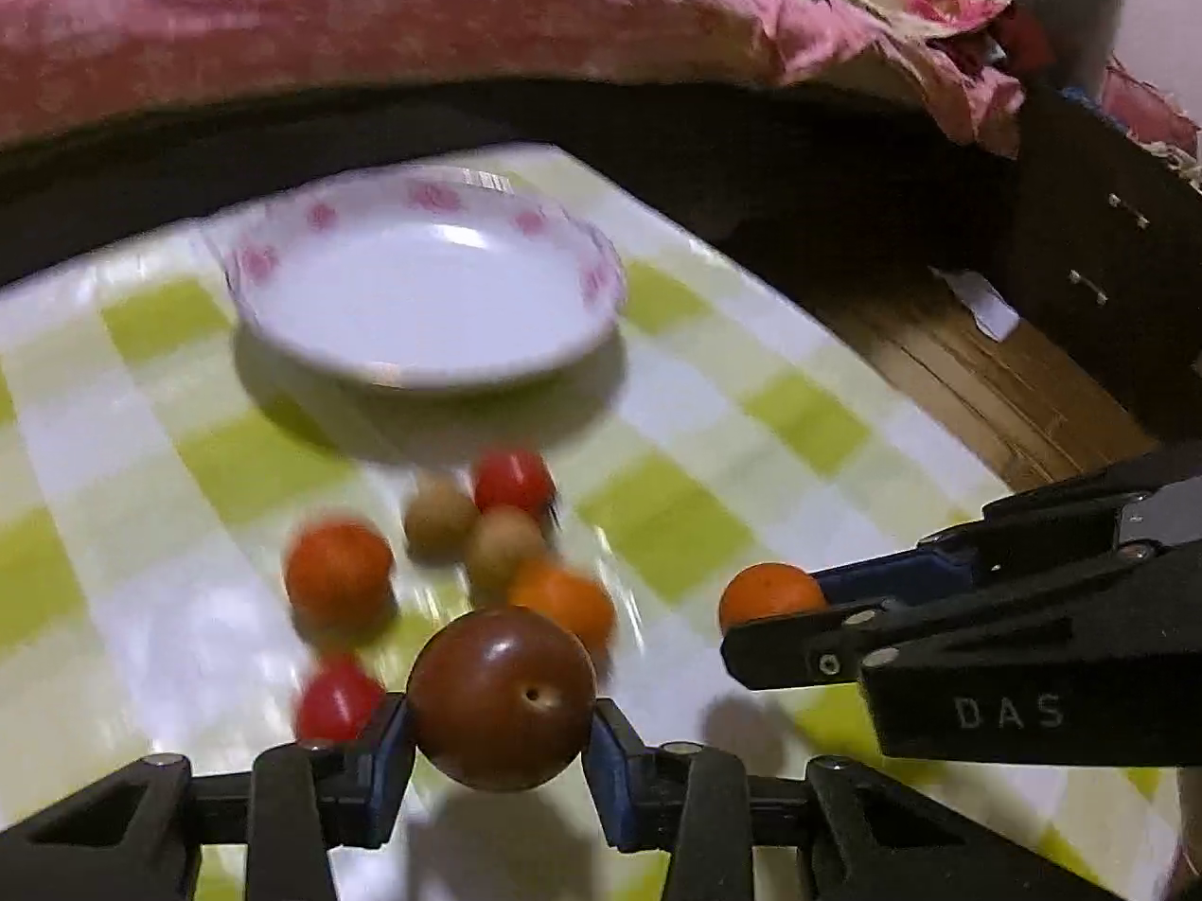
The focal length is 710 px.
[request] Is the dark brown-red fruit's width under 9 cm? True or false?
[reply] true
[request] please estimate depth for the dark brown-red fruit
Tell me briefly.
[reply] 13.1 cm.
